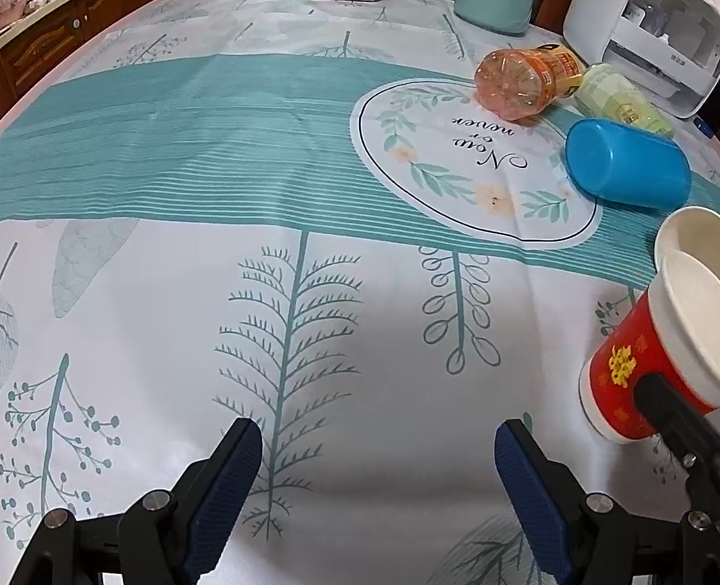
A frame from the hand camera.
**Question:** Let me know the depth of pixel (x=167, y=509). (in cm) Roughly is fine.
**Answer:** About 7 cm.

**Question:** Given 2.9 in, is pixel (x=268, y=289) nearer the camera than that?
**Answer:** no

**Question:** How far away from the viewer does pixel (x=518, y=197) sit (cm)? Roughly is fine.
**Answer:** Around 23 cm.

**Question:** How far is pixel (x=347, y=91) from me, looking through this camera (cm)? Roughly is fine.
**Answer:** I'd say 28 cm.

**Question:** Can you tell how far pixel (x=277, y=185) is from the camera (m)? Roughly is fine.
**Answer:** It's about 0.21 m away.

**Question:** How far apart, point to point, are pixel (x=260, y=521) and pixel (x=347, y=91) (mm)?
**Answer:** Roughly 294 mm.

